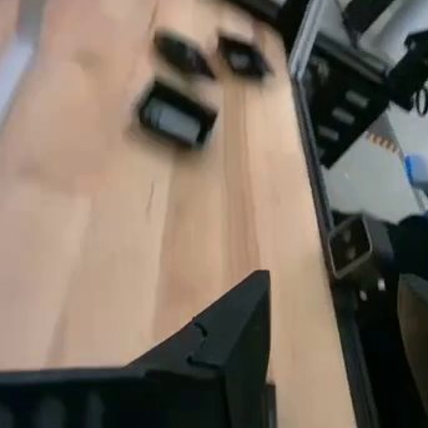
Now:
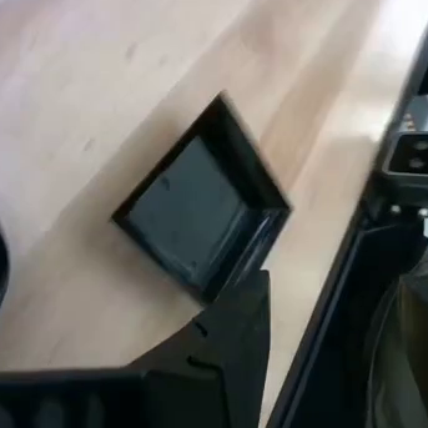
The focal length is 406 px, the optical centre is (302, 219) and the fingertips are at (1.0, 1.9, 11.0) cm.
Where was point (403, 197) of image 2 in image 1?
[363, 281]
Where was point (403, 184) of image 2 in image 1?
[354, 273]
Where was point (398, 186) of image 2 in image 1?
[353, 277]
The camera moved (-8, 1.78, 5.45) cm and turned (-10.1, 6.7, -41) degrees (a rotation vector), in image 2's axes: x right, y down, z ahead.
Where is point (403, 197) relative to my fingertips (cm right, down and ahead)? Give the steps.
In image 1: (363, 281)
Lens distortion: small
Without the rotation = (363, 281) rotated by (10.1, -6.7, 41) degrees = (288, 223)
Parallax in x = 288 - 403 = -115 px
Pixels from centre = 288 - 302 = -14 px
Depth = (focal length * move right - pixels from centre * move ahead) / parallax = (406 * (-8) - (-14) * 5.45) / (-115) = (-3248 - (-76.3)) / (-115) = -3171.7 / (-115) = 27.6 cm
Right of the camera = (x - centre x) * depth / focal length = (403 - 302) * 27.6 / 406 = 6.9 cm
Down from the camera = (y - centre y) * depth / focal length = (197 - 219) * 27.6 / 406 = -1.5 cm
Offset = (right, down, depth) - fingertips = (6.9, -1.5, 27.6) - (1.0, 1.9, 11.0) = (5.9, -3.4, 16.6) cm
Would closing now pinch that exact spot? no
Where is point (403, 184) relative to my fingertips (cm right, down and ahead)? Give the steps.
In image 1: (354, 273)
Lens distortion: small
Without the rotation = (354, 273) rotated by (10.1, -6.7, 41) degrees = (287, 211)
Parallax in x = 287 - 403 = -116 px
Pixels from centre = 287 - 302 = -15 px
Depth = (focal length * move right - pixels from centre * move ahead) / parallax = (406 * (-8) - (-15) * 5.45) / (-116) = (-3248 - (-81.75)) / (-116) = -3166.25 / (-116) = 27.3 cm
Right of the camera = (x - centre x) * depth / focal length = (403 - 302) * 27.3 / 406 = 6.8 cm
Down from the camera = (y - centre y) * depth / focal length = (184 - 219) * 27.3 / 406 = -2.4 cm
Offset = (right, down, depth) - fingertips = (6.8, -2.4, 27.3) - (1.0, 1.9, 11.0) = (5.8, -4.3, 16.3) cm
Would closing now pinch that exact spot? no
